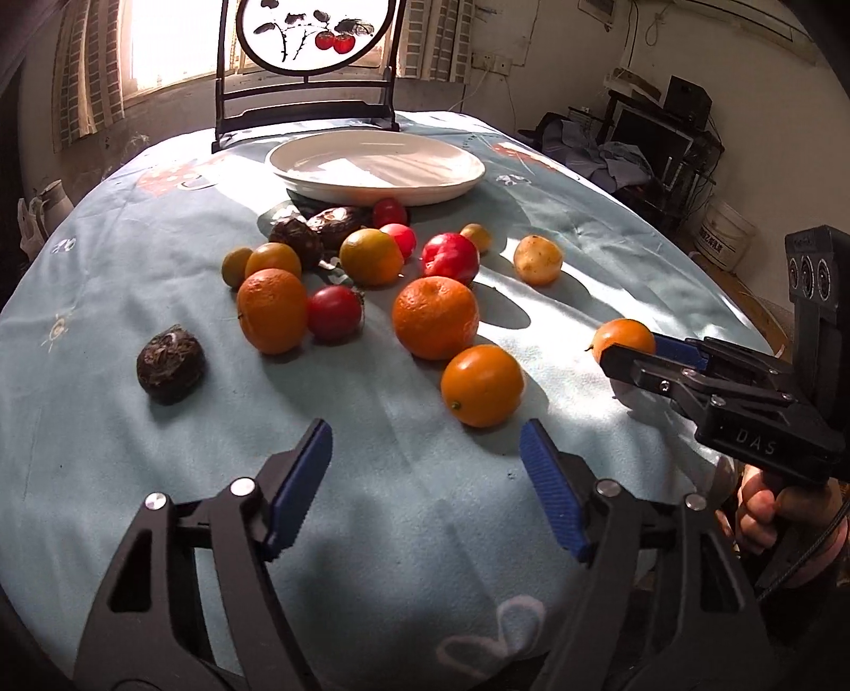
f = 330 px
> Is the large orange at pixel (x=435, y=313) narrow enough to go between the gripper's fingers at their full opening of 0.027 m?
No
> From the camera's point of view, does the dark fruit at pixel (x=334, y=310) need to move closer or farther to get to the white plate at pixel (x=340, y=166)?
farther
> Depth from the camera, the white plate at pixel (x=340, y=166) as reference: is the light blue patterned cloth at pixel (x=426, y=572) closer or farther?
closer
